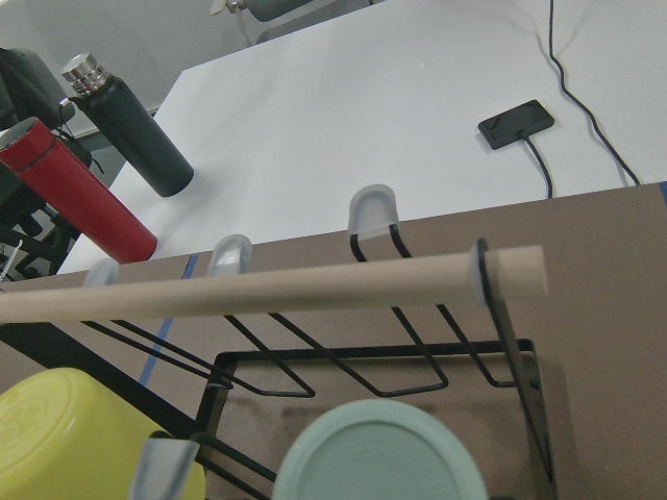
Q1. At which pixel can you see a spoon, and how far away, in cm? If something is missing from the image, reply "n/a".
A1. n/a

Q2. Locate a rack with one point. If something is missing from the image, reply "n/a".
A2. (511, 355)

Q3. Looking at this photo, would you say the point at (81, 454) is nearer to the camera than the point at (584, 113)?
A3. yes

